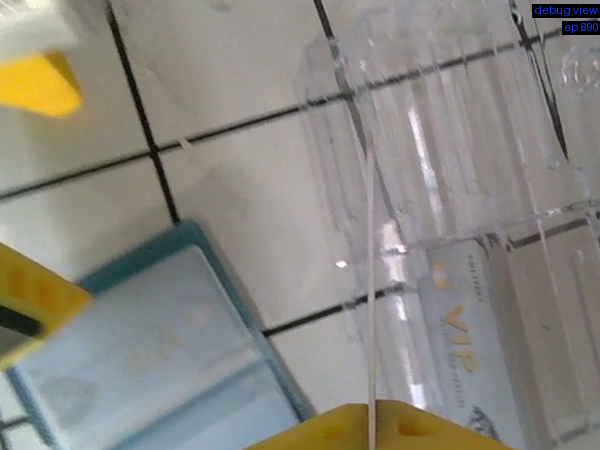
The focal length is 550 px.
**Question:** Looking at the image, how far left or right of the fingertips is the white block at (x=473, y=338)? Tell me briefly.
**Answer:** Best guess: 4.2 centimeters right.

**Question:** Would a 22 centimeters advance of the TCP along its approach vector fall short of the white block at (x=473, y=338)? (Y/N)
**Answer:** N

